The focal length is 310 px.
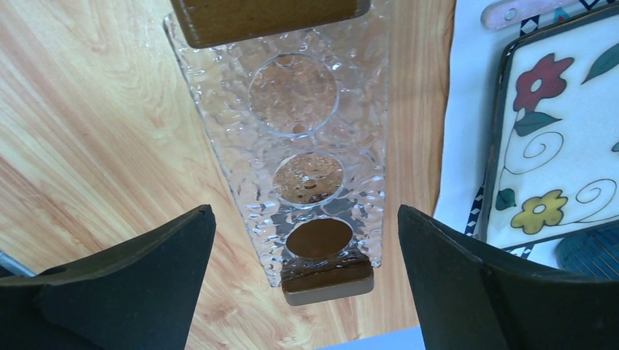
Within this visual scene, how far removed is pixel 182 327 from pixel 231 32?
0.103m

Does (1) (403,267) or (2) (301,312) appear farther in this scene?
(2) (301,312)

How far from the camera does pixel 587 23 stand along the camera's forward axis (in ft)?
0.549

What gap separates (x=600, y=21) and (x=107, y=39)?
0.262 metres

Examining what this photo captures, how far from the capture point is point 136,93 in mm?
182

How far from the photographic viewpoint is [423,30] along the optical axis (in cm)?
17.9

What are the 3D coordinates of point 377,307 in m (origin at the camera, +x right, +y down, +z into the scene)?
(0.089, 0.168, 0.392)

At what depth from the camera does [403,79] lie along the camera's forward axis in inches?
7.75

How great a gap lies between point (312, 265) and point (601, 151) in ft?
0.796

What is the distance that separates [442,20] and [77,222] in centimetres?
29.0

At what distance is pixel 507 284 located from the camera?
66mm

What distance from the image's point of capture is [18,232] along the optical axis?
238 mm

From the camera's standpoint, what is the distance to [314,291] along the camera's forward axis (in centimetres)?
19.8

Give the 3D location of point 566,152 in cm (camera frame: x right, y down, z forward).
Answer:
(19.9, -1.6, 23.7)

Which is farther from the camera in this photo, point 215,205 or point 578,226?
point 578,226

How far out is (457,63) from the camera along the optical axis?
191 mm

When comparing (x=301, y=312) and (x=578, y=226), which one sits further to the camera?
(x=301, y=312)
